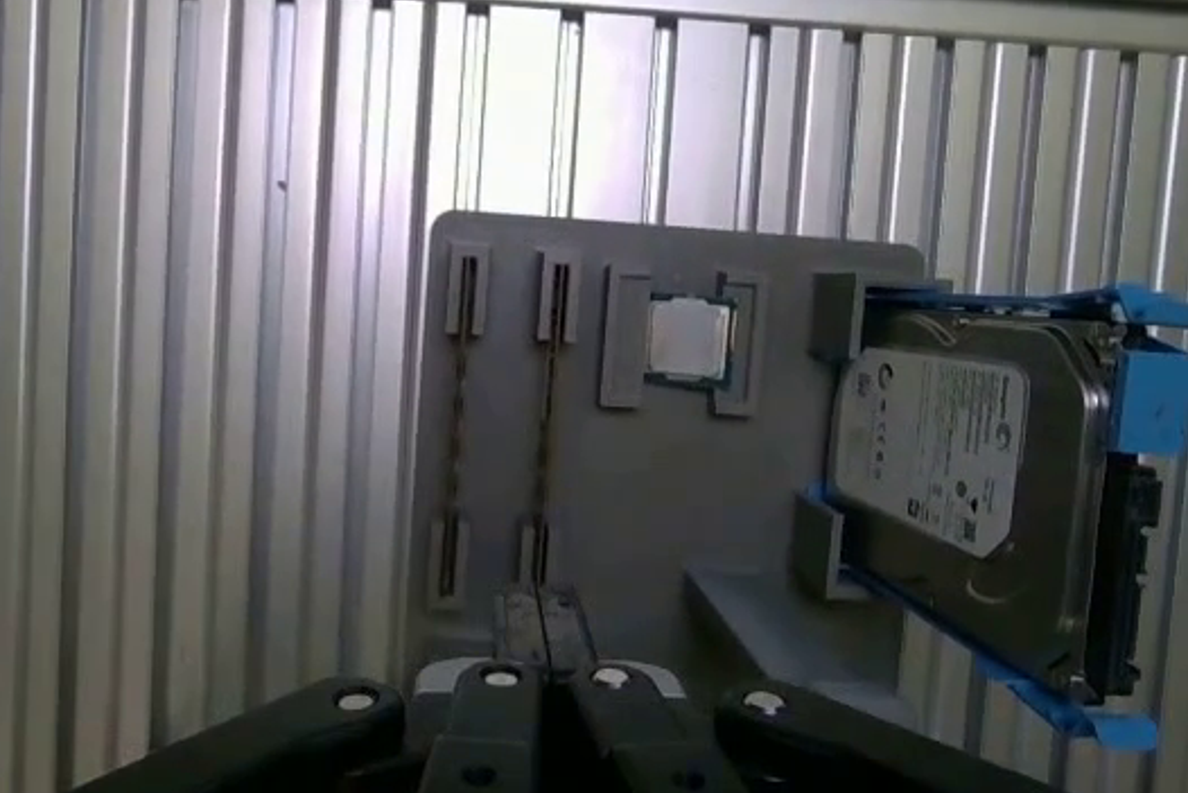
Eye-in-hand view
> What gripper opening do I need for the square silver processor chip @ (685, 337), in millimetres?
33 mm
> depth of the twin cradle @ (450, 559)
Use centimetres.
36 cm
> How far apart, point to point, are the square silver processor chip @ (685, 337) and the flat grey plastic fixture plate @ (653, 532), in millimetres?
83 mm
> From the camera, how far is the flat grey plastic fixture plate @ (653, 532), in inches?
15 in
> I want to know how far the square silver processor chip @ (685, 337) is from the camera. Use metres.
0.36 m
